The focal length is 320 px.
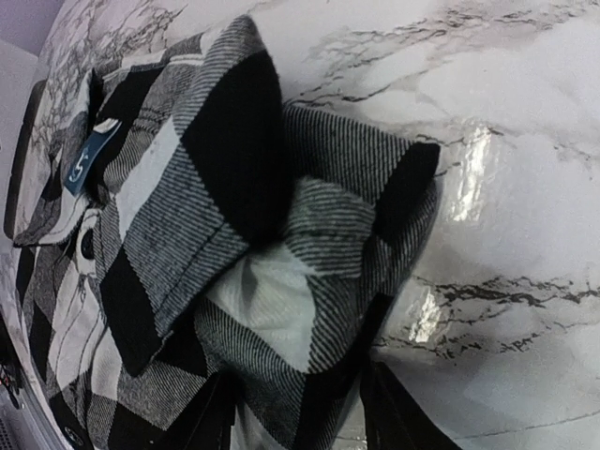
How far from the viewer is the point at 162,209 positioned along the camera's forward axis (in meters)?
0.075

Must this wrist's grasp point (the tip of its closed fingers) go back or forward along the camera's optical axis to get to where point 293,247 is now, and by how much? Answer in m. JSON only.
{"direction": "back", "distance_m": 0.025}

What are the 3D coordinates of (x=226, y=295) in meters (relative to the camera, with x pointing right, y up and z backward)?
(-0.016, -0.018, -0.076)

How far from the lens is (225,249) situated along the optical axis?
0.069m

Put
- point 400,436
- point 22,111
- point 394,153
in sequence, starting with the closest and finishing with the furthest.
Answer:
point 400,436 < point 394,153 < point 22,111

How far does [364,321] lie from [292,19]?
0.420 ft

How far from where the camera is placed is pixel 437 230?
0.092m

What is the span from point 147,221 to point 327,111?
0.074 meters

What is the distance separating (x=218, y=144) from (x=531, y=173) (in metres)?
0.088

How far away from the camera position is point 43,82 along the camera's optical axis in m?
0.342

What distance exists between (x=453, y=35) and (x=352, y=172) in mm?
67

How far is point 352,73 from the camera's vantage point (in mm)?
110

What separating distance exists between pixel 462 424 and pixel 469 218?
66 millimetres

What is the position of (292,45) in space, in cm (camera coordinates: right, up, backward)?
(0.0, 7.6, -12.5)

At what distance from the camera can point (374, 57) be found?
0.347 ft

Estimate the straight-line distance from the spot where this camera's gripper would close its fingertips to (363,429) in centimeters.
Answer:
3.1

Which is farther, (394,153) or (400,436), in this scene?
(394,153)

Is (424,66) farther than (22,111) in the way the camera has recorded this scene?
No

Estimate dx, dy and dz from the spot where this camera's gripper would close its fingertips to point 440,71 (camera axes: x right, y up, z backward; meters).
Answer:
(0.049, 0.103, 0.000)

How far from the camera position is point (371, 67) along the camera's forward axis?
0.349ft

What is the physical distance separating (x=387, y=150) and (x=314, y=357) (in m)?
0.056

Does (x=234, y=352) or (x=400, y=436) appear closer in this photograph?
(x=400, y=436)

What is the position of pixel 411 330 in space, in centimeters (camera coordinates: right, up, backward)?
(3.7, -3.3, -9.2)

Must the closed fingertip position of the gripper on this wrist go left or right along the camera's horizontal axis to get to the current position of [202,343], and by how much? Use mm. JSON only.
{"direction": "left", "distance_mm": 29}

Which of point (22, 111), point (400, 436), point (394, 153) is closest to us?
point (400, 436)

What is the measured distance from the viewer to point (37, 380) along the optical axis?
27.6 centimetres

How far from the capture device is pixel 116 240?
0.090m
